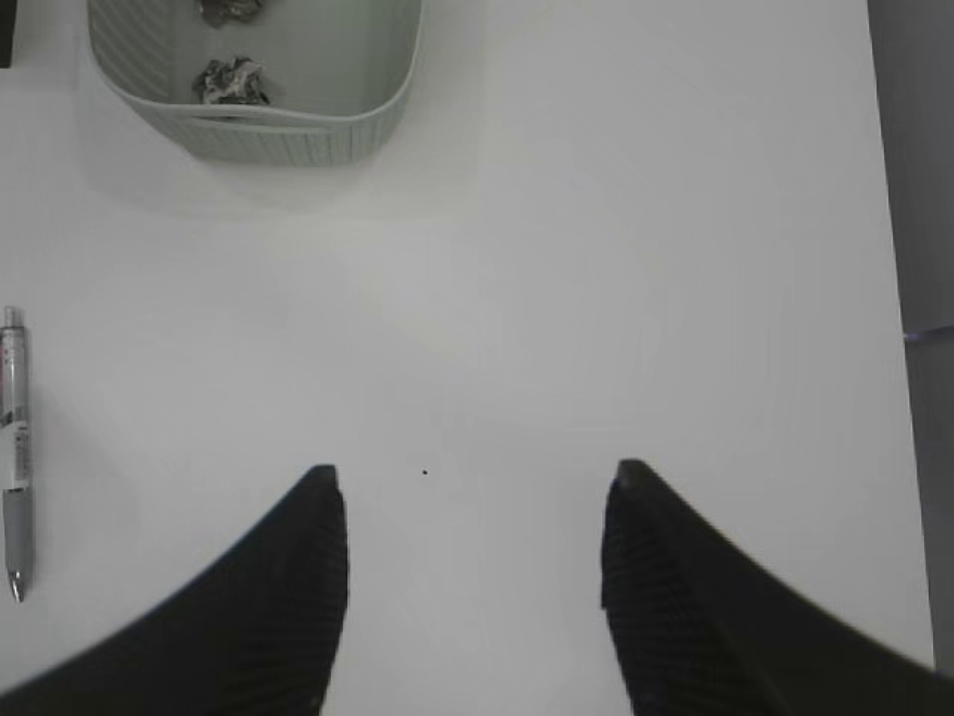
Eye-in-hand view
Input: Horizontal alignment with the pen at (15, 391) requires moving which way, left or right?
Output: left
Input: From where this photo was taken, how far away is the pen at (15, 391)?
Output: 0.383 m
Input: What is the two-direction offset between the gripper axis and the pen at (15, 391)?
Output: left: 0.233 m, down: 0.114 m
